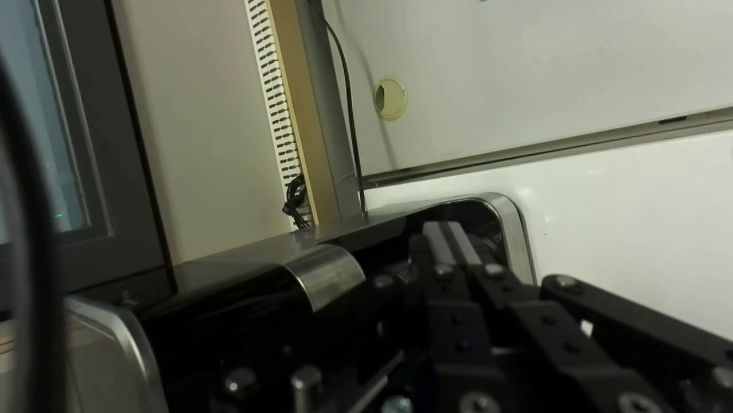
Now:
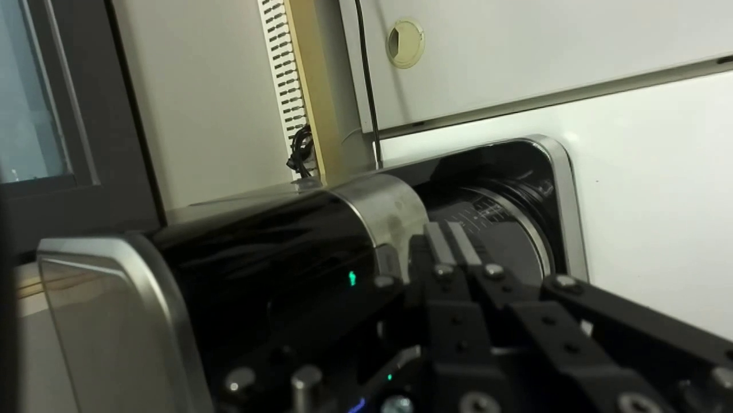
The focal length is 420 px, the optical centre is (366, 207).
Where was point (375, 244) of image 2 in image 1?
[315, 309]
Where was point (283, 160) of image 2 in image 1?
[279, 207]
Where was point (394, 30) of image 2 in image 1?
[380, 86]
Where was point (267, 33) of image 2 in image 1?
[265, 93]
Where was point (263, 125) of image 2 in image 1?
[262, 175]
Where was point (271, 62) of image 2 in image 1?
[269, 118]
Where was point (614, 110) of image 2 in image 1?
[554, 173]
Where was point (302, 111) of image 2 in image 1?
[296, 162]
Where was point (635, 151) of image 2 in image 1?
[574, 209]
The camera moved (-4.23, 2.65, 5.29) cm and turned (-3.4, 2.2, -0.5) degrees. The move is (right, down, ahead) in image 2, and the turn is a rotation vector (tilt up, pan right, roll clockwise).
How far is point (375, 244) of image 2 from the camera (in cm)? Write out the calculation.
Match in image 1: (315, 309)
Lens distortion: small
Corrected for the turn = (315, 309) rotated by (3.4, -2.2, 0.5) degrees = (299, 283)
Disparity in x = 299 − 375 = -76 px
Pixels from centre = 299 − 366 = -67 px
Depth = (focal length × move right − pixels from centre × move ahead) ÷ disparity = (420 × (-4.23) − (-67) × 5.29) ÷ (-76) = (-1776.6 − (-354.43)) ÷ (-76) = -1422.17 ÷ (-76) = 18.7 cm
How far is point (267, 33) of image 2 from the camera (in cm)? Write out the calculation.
Match in image 1: (265, 93)
Lens distortion: small
Corrected for the turn = (265, 93) rotated by (3.4, -2.2, 0.5) degrees = (247, 63)
Disparity in y = 63 − 33 = 30 px
Pixels from centre = 63 − 207 = -144 px
Depth = (focal length × move down − pixels from centre × move ahead) ÷ disparity = (420 × 2.65 − (-144) × 5.29) ÷ 30 = (1113 − (-761.76)) ÷ 30 = 1874.76 ÷ 30 = 62.5 cm
